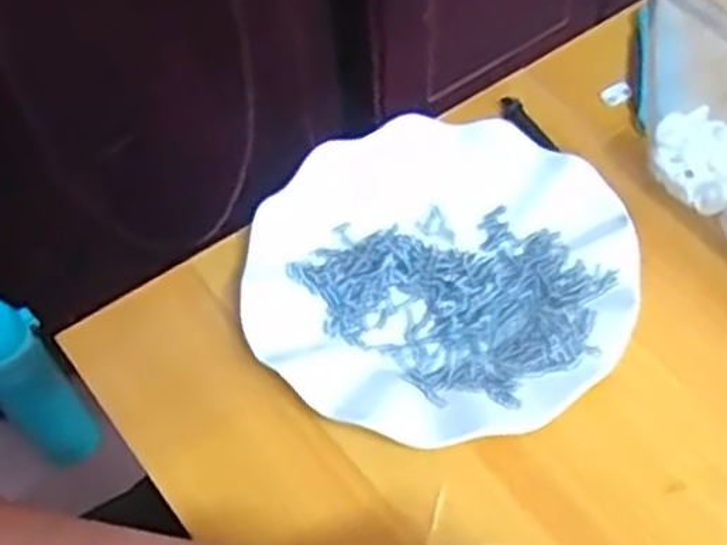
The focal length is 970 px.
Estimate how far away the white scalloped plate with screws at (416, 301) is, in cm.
46.9
